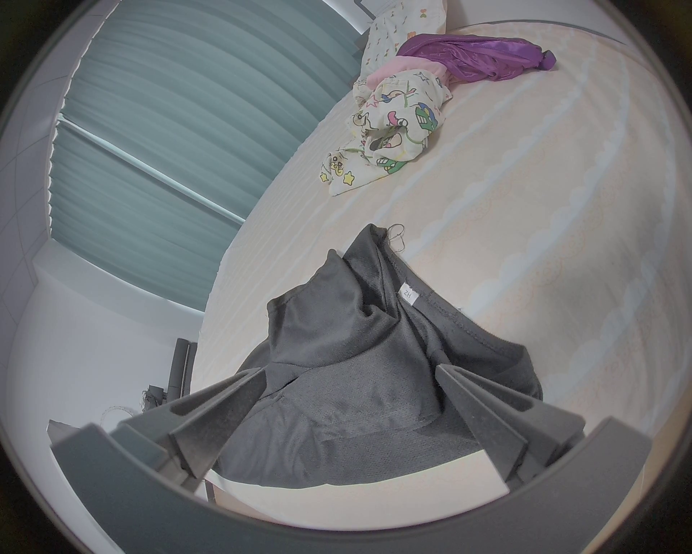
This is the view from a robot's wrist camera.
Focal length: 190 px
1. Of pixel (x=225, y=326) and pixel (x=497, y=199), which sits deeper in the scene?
Pixel (x=225, y=326).
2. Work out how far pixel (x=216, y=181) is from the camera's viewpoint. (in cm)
122.9 cm.
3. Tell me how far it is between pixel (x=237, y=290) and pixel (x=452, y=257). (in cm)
63.9 cm.
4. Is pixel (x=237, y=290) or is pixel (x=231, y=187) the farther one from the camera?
Pixel (x=231, y=187).
